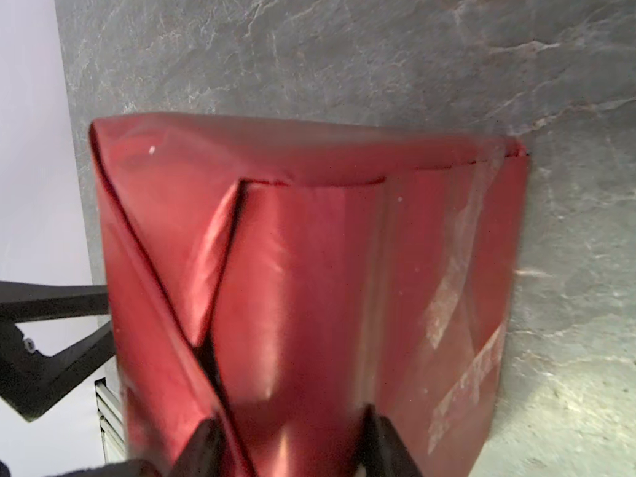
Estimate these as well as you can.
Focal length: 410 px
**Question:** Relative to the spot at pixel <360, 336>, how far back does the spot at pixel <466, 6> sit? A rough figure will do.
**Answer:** Around 75 millimeters

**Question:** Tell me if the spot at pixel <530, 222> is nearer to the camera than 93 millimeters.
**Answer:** No

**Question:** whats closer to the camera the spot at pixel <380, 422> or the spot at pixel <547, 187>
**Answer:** The spot at pixel <380, 422>

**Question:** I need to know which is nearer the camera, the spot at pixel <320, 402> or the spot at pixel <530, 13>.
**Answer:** The spot at pixel <320, 402>

